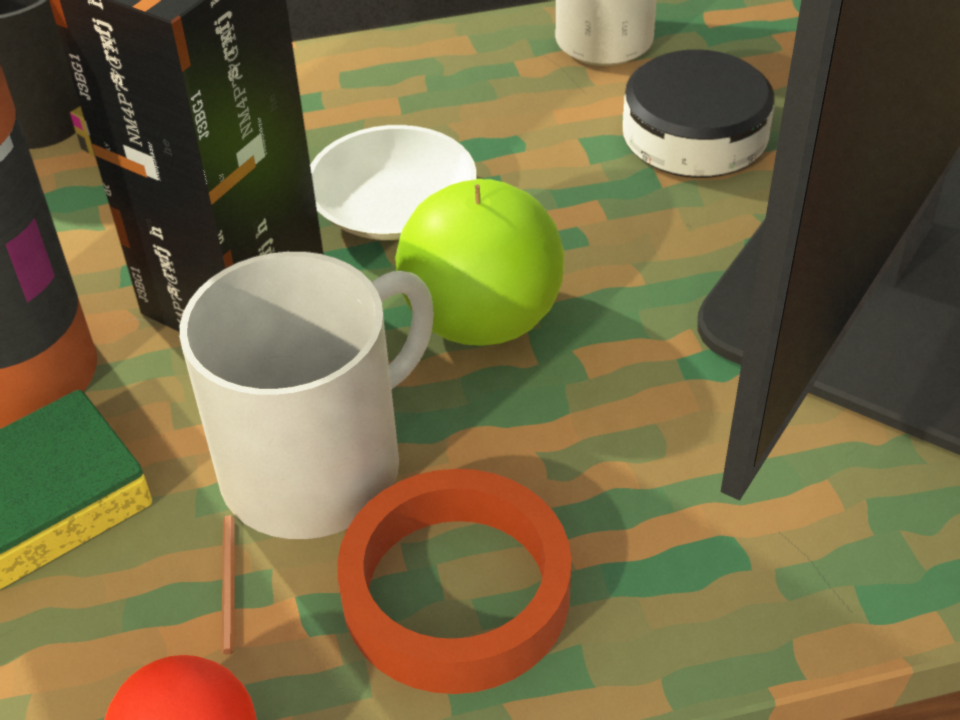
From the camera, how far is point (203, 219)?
616mm

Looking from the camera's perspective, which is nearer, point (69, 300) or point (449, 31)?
point (69, 300)

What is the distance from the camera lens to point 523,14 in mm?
895

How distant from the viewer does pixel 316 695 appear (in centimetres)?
55.1

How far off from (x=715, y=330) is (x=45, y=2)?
405mm

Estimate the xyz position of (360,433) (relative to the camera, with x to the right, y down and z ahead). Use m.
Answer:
(-0.051, 0.031, 0.574)

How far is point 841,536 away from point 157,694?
0.985 ft

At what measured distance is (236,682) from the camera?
1.672 feet

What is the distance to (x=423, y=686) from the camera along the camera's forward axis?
54.9cm

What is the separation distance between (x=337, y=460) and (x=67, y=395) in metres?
0.147

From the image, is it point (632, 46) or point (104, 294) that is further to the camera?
point (632, 46)

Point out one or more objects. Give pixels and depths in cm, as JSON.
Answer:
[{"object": "mug", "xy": [315, 428], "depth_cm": 55.4}]

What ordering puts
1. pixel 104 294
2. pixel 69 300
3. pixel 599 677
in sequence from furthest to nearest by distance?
pixel 104 294 → pixel 69 300 → pixel 599 677

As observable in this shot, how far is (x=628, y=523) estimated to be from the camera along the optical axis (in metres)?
0.606

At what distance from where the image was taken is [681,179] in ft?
2.534

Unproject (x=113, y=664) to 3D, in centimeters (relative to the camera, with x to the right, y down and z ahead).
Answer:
(-15.3, 12.7, 56.4)

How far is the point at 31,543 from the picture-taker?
584 millimetres

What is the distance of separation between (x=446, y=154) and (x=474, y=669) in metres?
0.332
